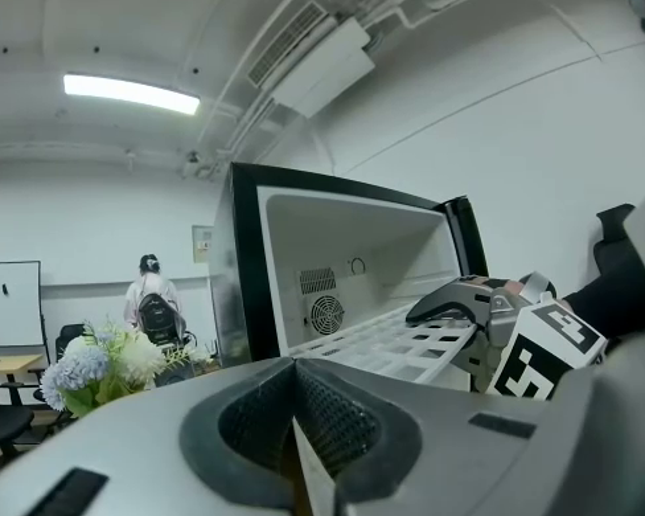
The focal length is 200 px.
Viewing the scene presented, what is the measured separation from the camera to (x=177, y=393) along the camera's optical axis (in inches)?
2.17

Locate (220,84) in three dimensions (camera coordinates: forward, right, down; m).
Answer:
(1.595, -1.045, -1.936)

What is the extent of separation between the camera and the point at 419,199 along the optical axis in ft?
1.048

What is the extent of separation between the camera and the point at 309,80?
144.8 cm

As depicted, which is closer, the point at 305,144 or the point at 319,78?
the point at 319,78

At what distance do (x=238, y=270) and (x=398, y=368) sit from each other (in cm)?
13.0

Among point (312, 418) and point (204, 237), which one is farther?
point (204, 237)

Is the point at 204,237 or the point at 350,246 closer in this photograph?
the point at 350,246

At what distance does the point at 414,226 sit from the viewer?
36.7 cm

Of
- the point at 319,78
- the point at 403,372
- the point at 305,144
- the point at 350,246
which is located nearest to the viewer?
the point at 403,372

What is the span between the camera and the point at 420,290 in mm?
417

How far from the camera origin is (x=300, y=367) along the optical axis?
3.72 inches

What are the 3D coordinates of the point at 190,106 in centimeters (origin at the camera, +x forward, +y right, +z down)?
(127.3, -110.4, -136.1)

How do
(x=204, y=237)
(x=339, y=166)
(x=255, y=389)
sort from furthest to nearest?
1. (x=204, y=237)
2. (x=339, y=166)
3. (x=255, y=389)

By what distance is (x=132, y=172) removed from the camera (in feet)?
6.183

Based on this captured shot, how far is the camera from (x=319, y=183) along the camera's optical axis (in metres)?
0.196

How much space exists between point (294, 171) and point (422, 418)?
0.641ft

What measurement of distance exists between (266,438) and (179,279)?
2851 millimetres

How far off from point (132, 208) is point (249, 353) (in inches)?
119.88

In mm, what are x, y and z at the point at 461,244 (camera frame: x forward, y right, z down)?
(359, 272, -27)

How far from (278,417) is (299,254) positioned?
0.311 meters

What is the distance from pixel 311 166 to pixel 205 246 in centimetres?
184.3

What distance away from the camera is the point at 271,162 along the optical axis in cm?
266.2
